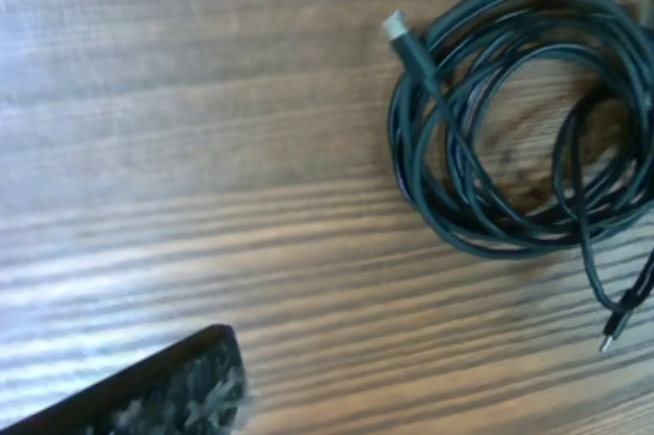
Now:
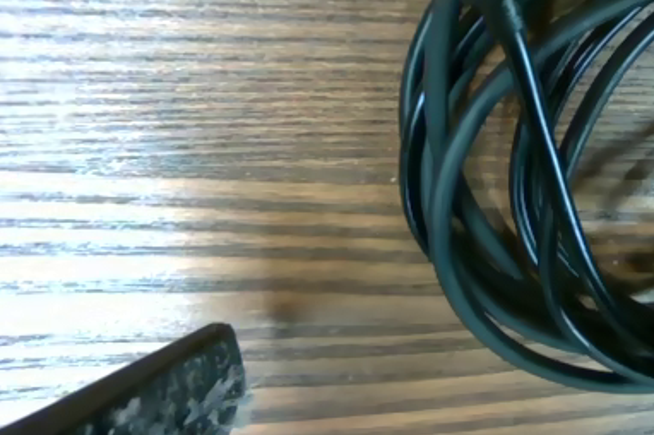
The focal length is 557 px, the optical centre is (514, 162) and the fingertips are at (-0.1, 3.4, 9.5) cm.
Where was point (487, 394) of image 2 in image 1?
[454, 281]
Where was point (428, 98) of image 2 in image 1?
[402, 130]
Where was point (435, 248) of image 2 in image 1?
[418, 201]
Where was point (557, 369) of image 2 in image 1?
[492, 251]
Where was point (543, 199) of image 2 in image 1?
[464, 168]
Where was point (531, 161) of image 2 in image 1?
[455, 152]
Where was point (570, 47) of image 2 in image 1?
[463, 94]
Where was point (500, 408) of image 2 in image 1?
[462, 289]
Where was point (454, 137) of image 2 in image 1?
[418, 146]
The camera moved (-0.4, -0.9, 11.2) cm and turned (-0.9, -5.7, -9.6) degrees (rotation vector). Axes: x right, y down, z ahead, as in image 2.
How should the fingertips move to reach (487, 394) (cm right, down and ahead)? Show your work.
Same point in image 1: (454, 281)
Lens distortion: small
With the camera's turn undone = (454, 281) rotated by (0.9, 5.7, 9.6) degrees = (491, 264)
Disparity in y = 264 - 394 = -130 px
Pixels from centre = 264 - 162 = 102 px
Depth = (focal length * move down - pixels from centre * move ahead) / disparity = (557 * (-0.9) - 102 * 11.2) / (-130) = (-501.3 - 1142.4) / (-130) = -1643.7 / (-130) = 12.6 cm
Right of the camera = (x - centre x) * depth / focal length = (487 - 514) * 12.6 / 557 = -0.6 cm
Down from the camera = (y - centre y) * depth / focal length = (394 - 162) * 12.6 / 557 = 5.2 cm
Offset = (right, down, depth) - fingertips = (-0.6, 5.2, 12.6) - (-0.1, 3.4, 9.5) = (-0.5, 1.8, 3.1) cm
Between the fingers? no
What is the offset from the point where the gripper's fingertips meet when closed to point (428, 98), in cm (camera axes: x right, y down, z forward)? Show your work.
Same point in image 1: (402, 130)
Lens distortion: small, but the point shifts too little to triangulate reliably
Depth by eye ~ 9.0 cm
Right of the camera = (x - centre x) * depth / focal length = (428 - 514) * 9.0 / 557 = -1.4 cm
Down from the camera = (y - centre y) * depth / focal length = (98 - 162) * 9.0 / 557 = -1.0 cm
Offset = (right, down, depth) - fingertips = (-1.4, -1.0, 9.0) - (-0.1, 3.4, 9.5) = (-1.3, -4.4, -0.5) cm
Between the fingers? no
